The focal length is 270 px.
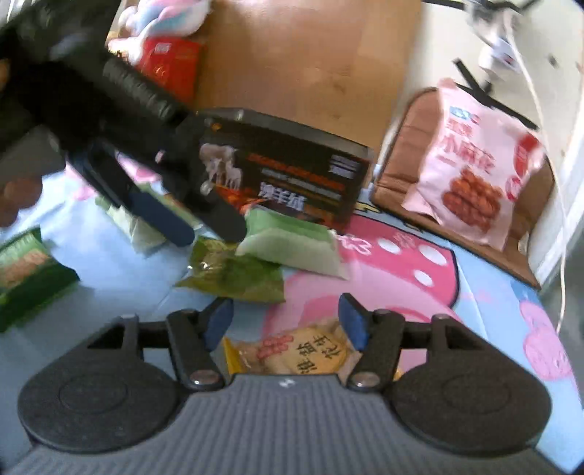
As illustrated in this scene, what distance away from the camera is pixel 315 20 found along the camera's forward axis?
388mm

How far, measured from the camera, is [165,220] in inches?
7.10

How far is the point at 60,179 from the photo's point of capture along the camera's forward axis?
0.739 ft

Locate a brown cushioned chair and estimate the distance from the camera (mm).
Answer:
[404,164], 455 mm

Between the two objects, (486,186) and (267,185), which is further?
(486,186)

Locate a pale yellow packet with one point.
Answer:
(299, 350)

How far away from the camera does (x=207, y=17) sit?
447 mm

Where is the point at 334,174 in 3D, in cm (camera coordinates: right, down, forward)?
(4.7, -5.5, 25.3)

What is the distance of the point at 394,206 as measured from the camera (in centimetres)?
40.0

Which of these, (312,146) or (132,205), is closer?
(132,205)

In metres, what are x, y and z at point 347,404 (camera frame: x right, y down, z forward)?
(0.013, 0.036, 0.047)

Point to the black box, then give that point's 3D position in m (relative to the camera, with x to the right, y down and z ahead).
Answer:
(292, 171), at (0.007, -0.060, 0.266)

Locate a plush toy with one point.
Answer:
(164,14)

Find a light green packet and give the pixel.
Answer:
[292, 244]

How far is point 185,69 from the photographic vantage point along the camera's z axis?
1.518ft

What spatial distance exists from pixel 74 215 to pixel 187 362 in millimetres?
213

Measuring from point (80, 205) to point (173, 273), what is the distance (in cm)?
13.1

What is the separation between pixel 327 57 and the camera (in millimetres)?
418

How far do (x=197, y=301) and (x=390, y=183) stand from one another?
1.404 ft

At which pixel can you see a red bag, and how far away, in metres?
(171, 65), 0.420 metres

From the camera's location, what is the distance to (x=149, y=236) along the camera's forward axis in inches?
7.50

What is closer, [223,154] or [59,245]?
[59,245]

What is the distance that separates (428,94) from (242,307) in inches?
18.25
